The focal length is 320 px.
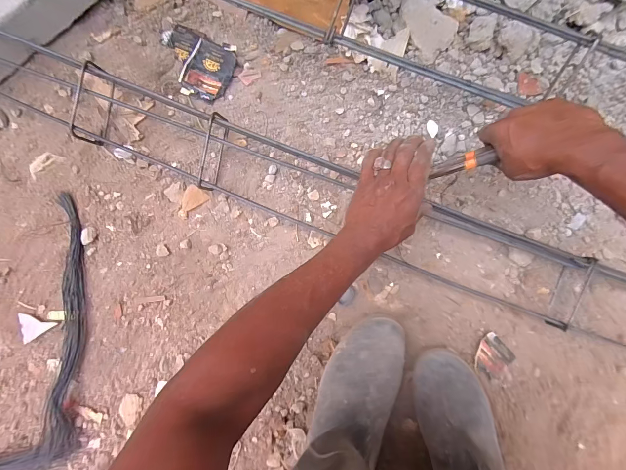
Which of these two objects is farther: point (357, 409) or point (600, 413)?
point (600, 413)

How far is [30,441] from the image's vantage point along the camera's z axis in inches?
19.98

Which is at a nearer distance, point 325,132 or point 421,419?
point 421,419

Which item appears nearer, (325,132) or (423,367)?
(423,367)

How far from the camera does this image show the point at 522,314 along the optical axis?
0.529 metres

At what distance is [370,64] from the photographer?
21.95 inches

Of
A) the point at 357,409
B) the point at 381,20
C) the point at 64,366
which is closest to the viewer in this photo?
the point at 357,409

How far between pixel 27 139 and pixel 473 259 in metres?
0.778

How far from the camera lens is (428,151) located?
38.5 centimetres

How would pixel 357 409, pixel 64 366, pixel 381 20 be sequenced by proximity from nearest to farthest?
pixel 357 409 < pixel 64 366 < pixel 381 20

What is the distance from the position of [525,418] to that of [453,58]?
613 mm

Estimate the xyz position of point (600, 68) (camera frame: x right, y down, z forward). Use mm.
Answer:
(500, -290, 550)

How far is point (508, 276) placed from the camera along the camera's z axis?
0.531m

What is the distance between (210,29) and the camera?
0.566 m

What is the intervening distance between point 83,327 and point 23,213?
21.6 cm

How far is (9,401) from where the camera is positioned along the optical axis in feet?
1.663

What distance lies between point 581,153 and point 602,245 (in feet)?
1.091

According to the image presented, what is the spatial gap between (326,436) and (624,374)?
0.514 metres

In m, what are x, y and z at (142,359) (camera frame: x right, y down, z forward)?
(-0.280, 0.205, 0.519)

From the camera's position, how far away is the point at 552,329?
52.5cm

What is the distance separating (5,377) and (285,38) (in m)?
0.730

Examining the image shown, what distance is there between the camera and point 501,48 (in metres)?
0.547

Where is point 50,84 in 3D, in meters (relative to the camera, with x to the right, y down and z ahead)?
(-0.445, -0.255, 0.535)
